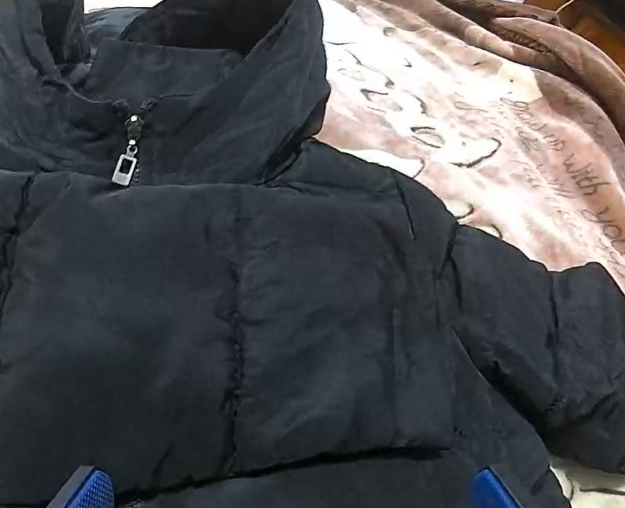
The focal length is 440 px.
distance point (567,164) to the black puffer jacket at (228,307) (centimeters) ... 58.8
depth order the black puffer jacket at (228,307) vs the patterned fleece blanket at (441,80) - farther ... patterned fleece blanket
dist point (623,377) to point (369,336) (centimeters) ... 20.4
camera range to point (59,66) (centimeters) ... 25.5
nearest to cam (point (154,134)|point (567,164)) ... point (154,134)
